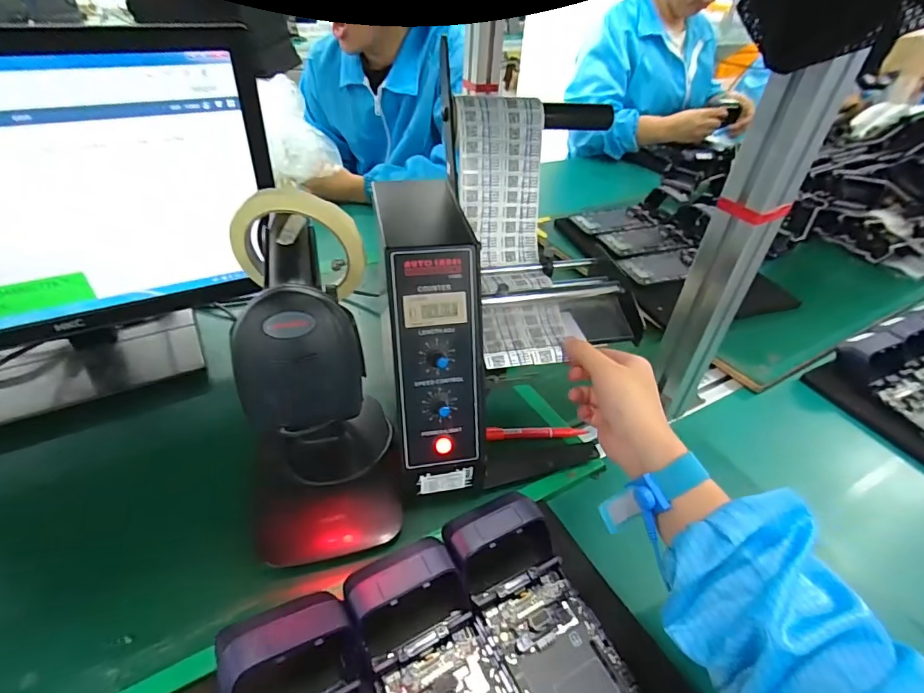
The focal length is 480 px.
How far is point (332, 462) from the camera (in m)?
0.312
